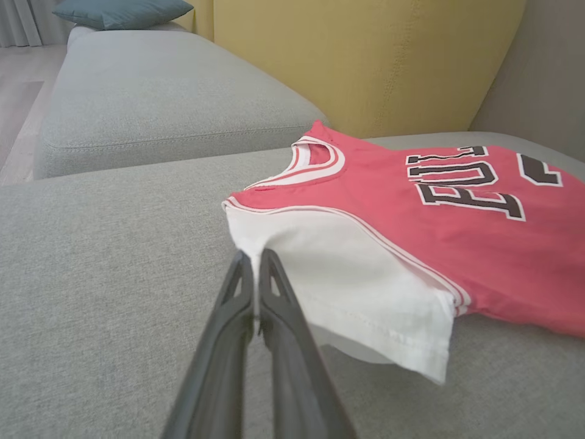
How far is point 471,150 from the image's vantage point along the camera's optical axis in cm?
27.1

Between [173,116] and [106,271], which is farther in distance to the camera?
[173,116]

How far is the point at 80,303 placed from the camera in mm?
161

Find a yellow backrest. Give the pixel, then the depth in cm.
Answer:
[365,55], 58.4 cm

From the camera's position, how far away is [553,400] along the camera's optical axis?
168mm

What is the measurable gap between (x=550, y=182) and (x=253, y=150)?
16.21 inches

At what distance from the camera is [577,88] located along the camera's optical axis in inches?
23.25

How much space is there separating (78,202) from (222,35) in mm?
1230

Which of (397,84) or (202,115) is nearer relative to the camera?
(202,115)

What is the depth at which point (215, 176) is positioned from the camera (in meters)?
0.30

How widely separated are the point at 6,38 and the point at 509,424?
3866mm

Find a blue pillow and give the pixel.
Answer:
(120,12)

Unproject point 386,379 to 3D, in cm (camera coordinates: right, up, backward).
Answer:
(4.9, -8.5, -15.9)

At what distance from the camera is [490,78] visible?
0.67 meters

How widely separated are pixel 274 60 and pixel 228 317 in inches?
37.01

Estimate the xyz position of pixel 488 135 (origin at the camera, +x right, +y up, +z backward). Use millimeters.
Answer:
(355, 154, -587)

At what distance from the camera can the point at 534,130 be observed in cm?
66.1

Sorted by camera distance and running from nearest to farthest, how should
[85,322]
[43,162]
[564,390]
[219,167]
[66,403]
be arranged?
[66,403] → [85,322] → [564,390] → [219,167] → [43,162]

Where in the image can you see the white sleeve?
(352, 286)

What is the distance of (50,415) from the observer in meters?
0.12
